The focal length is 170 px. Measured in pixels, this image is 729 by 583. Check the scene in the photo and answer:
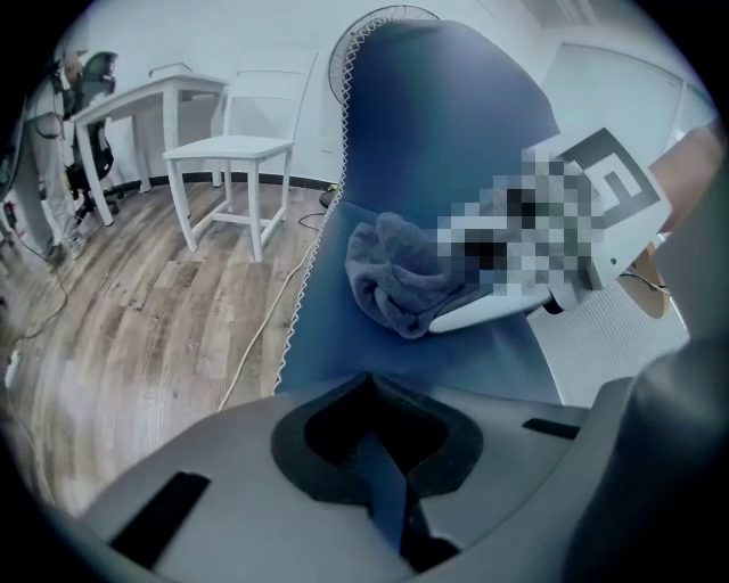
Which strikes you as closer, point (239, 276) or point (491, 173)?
point (491, 173)

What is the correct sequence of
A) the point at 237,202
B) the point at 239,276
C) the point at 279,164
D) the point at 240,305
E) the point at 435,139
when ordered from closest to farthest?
the point at 435,139, the point at 240,305, the point at 239,276, the point at 237,202, the point at 279,164

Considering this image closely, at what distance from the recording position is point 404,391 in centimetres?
7.7

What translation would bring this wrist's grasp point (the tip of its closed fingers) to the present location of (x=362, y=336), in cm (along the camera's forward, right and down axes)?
(1.7, -1.0, -1.8)

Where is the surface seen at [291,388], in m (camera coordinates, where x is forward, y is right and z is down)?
(0.089, -0.044, 0.059)

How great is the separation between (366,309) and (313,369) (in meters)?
0.058

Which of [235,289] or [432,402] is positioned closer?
[432,402]

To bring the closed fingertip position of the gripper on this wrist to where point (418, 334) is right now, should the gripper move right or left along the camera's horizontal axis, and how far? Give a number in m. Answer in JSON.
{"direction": "right", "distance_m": 0.032}

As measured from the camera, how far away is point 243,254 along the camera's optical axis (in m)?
0.642

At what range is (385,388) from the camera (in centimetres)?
8.6

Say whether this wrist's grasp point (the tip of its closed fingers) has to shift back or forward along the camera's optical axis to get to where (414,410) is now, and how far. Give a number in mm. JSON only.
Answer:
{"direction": "back", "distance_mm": 46}

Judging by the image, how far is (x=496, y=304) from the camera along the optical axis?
0.100m

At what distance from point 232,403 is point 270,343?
0.656 feet

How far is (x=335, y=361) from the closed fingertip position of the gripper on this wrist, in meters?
0.028

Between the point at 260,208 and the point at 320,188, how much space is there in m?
0.591

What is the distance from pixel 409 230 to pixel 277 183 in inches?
59.15

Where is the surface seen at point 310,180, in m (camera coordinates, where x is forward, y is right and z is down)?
(1.220, -0.444, -0.883)

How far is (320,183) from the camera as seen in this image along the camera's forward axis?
4.131 ft

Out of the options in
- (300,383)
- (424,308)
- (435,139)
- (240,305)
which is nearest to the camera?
(300,383)

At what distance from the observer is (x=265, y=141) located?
473 mm

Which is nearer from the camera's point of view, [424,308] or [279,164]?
[424,308]

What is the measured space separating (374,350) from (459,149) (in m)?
0.276

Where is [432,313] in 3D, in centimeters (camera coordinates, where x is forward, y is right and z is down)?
(12.3, 5.0, 1.8)

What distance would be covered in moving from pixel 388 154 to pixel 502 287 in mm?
215

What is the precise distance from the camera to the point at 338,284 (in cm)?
15.2

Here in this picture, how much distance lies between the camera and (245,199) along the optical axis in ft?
3.016

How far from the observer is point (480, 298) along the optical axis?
0.344 ft
